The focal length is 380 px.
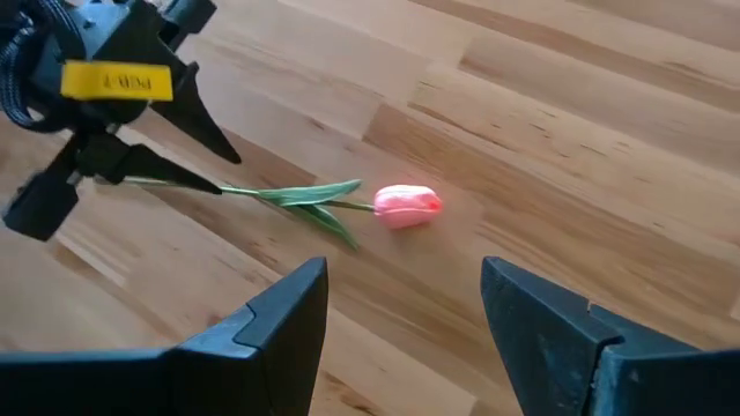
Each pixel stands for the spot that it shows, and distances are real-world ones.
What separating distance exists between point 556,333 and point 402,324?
0.227 meters

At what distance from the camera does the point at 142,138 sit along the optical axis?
0.368 metres

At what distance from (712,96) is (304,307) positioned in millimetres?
337

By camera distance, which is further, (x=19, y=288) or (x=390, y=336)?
(x=19, y=288)

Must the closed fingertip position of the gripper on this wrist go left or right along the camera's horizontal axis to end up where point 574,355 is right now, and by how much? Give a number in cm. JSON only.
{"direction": "right", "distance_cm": 2.4}

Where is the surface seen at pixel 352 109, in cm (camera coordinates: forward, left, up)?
(32.7, 2.2, 8.6)

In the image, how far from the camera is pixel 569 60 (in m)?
0.295

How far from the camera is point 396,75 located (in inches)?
12.75

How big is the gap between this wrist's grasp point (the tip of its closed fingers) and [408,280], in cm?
18.7

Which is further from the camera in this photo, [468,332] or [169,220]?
[169,220]

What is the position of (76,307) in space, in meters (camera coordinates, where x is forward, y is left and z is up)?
(0.350, 0.284, -0.095)

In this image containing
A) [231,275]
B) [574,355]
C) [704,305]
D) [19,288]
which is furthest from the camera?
[19,288]

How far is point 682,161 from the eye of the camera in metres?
0.266

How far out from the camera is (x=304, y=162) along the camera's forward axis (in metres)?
0.327

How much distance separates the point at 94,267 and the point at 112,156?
0.191 meters

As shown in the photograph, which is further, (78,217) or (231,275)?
(78,217)

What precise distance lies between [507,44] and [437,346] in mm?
247

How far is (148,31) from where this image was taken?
191 millimetres

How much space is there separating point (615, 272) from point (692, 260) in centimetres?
4.9

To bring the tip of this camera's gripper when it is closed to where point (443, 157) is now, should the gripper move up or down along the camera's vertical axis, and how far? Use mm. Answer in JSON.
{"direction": "up", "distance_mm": 59}

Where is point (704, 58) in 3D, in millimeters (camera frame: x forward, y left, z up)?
(275, -241, 110)

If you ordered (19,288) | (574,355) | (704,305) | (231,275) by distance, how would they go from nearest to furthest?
(574,355) < (704,305) < (231,275) < (19,288)

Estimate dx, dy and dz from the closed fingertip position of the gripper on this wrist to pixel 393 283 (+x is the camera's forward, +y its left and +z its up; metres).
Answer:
(0.185, -0.002, -0.041)

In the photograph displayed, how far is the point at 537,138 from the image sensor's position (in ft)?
0.953

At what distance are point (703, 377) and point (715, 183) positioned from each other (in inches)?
11.64

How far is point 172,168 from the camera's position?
0.256 m

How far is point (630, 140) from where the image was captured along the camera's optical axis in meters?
0.276
